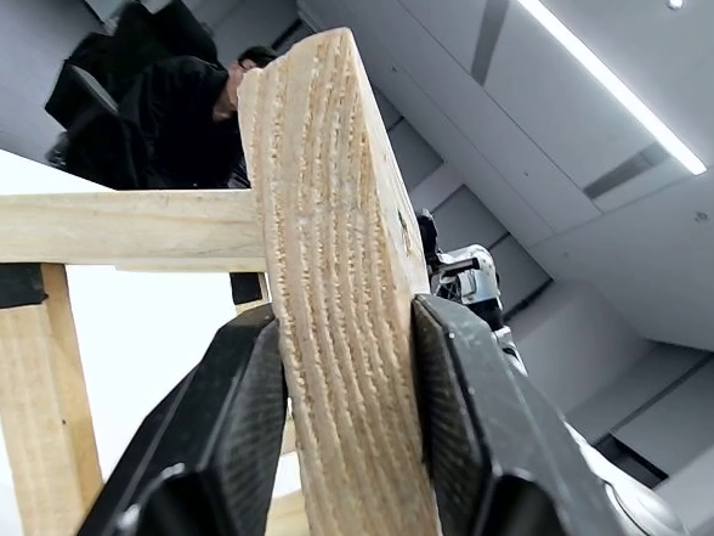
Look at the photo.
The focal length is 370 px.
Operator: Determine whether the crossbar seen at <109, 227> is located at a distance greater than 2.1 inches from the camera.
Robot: yes
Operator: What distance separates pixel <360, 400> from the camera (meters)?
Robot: 0.076 meters.
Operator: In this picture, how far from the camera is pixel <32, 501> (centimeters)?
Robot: Its depth is about 12.0 centimeters.
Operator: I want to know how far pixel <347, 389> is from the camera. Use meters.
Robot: 0.077 meters, roughly.
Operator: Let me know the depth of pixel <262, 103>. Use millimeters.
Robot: It's about 90 millimeters away.
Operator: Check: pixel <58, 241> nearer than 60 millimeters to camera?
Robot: no
